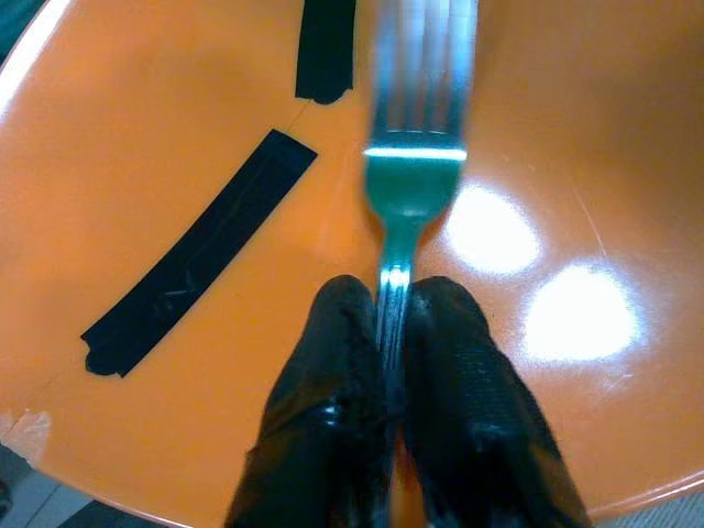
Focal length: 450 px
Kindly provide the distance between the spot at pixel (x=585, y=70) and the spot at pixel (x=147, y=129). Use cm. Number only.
12.7
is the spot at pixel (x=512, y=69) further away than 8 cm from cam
yes
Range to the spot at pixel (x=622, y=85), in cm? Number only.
11.1
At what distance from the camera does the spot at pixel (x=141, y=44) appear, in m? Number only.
0.144
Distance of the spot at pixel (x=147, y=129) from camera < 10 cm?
no
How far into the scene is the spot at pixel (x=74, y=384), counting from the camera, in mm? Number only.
120
